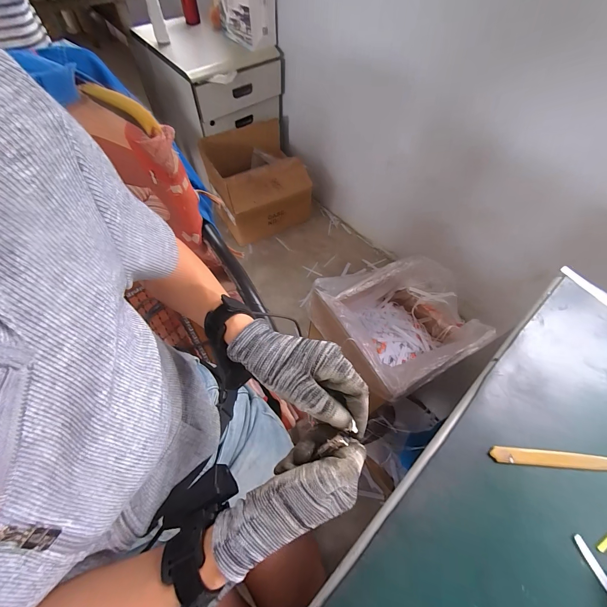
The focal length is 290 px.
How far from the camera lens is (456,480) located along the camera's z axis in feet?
1.088

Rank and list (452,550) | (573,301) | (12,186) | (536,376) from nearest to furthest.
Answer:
(12,186) < (452,550) < (536,376) < (573,301)

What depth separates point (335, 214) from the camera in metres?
1.490

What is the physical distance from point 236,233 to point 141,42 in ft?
2.432

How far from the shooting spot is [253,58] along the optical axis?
1.117 meters

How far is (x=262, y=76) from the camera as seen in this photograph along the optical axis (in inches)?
44.06

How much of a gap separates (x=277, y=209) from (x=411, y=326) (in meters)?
0.729

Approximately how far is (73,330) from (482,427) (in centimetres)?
41.7

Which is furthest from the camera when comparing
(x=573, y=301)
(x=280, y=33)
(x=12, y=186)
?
(x=280, y=33)

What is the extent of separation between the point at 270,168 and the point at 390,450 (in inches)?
46.64

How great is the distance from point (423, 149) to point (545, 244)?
1.740ft

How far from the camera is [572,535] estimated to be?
302 mm

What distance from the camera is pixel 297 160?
53.12 inches

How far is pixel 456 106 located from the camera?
3.342 feet

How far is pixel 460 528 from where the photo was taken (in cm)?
30.9

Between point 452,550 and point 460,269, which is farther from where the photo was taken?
point 460,269

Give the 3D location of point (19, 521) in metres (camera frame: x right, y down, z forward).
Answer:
(-0.163, 0.125, 0.169)

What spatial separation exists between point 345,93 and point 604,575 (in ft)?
4.679

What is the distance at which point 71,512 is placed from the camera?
0.189 meters

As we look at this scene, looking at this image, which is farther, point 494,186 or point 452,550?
point 494,186

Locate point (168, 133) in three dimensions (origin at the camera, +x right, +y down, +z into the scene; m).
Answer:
(-0.182, -0.229, 0.396)

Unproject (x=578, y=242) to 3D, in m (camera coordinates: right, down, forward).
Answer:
(0.844, -0.186, 0.903)
